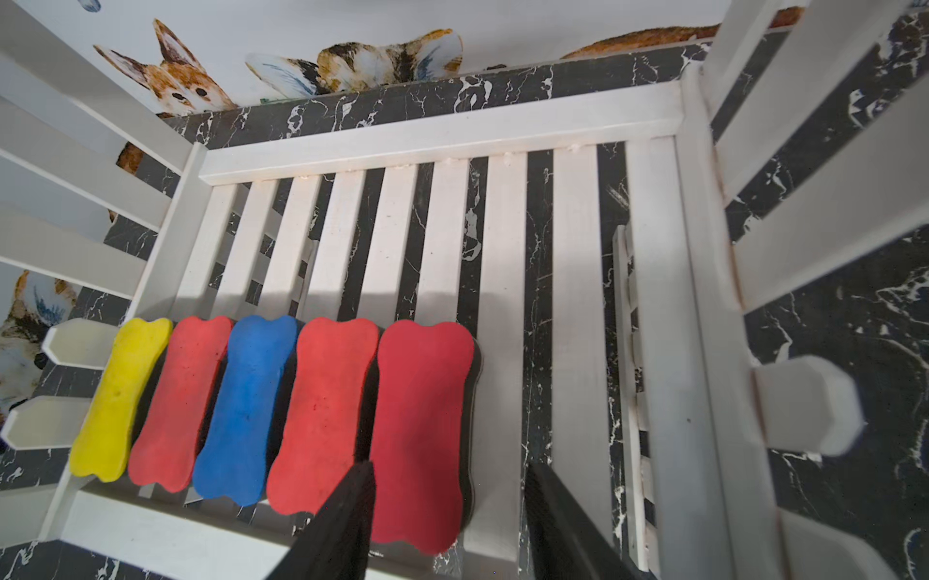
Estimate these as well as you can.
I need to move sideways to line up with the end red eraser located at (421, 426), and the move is 1 cm left.
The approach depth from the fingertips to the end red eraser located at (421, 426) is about 2 cm.
